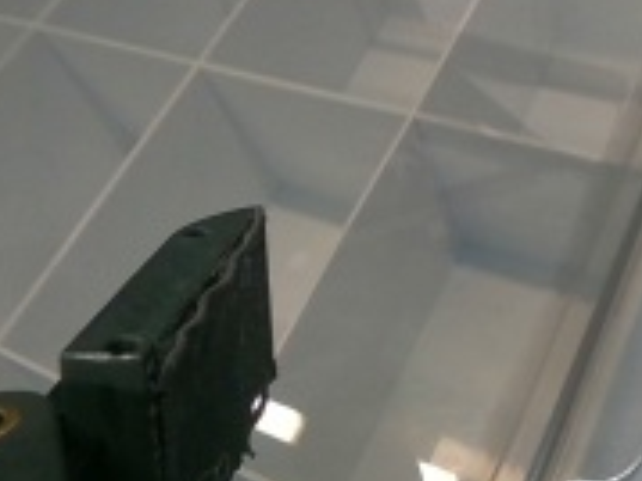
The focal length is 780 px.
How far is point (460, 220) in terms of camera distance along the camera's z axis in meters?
0.188

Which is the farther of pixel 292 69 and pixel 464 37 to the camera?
pixel 292 69

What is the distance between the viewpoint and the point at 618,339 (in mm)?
104

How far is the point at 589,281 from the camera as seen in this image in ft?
0.365

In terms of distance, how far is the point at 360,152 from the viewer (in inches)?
7.55

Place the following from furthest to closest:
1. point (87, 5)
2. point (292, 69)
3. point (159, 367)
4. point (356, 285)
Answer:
point (87, 5) → point (292, 69) → point (356, 285) → point (159, 367)

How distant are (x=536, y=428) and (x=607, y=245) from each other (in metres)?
0.030

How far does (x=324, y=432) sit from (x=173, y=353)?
9.7 centimetres

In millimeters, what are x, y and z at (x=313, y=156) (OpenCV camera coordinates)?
(-1, -22, 205)

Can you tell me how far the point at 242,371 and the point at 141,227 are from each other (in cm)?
11.3

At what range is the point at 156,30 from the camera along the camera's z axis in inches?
8.91

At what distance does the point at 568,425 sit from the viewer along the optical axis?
10.0 cm

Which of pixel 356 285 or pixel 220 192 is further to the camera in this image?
pixel 220 192

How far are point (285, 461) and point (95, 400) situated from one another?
0.089 m

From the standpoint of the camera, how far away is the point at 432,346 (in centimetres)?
19.3

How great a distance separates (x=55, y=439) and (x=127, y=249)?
0.130 meters

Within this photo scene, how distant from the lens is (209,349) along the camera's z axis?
0.081m

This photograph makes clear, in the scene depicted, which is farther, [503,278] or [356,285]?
[503,278]

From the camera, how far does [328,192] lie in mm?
219

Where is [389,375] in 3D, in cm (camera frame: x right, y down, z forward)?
(1.7, 3.2, 18.5)

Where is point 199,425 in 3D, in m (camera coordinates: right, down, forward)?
(-0.011, 0.018, 0.079)

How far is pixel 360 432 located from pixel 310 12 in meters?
0.115

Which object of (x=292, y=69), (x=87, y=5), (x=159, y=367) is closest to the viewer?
(x=159, y=367)
